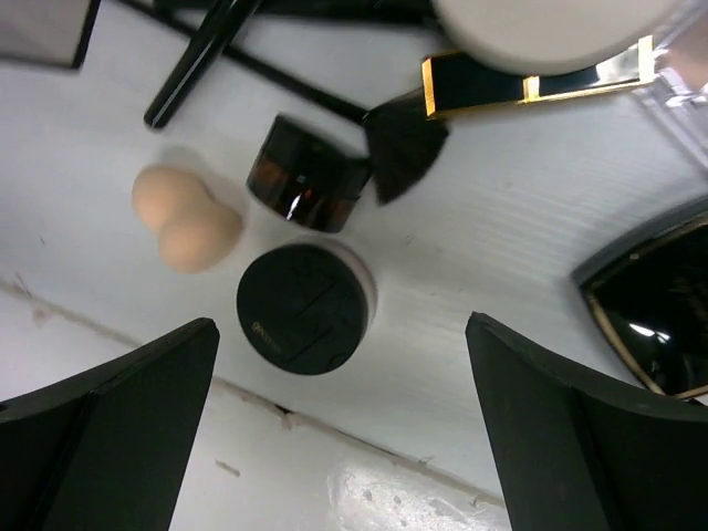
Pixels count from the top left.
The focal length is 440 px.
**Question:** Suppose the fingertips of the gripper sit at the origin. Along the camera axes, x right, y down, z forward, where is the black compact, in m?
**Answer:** -0.019, -0.001, 0.046

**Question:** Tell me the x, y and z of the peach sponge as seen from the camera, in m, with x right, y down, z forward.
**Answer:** -0.078, -0.023, 0.198

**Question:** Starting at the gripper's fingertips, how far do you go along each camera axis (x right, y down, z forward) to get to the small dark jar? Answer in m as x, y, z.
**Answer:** -0.013, -0.055, 0.018

